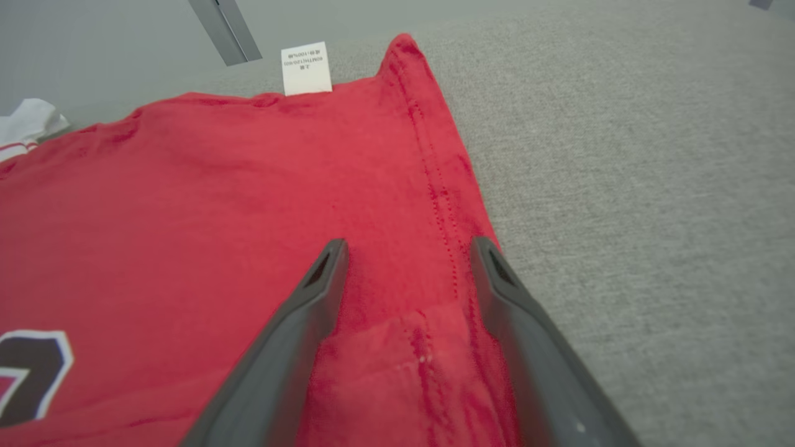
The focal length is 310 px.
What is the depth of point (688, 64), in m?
0.15
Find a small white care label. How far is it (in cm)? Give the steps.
Pixel: (305, 68)
Edges: (282, 71), (328, 66)
Size in the image = √((328 - 282)² + (71 - 66)²) = 46 px
Physical size ≈ 2.6 cm
Distance = focal length × physical size / size in the image = 310 × 2.6 / 46 = 17.5 cm
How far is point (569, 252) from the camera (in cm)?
9.7
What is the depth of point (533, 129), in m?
0.14
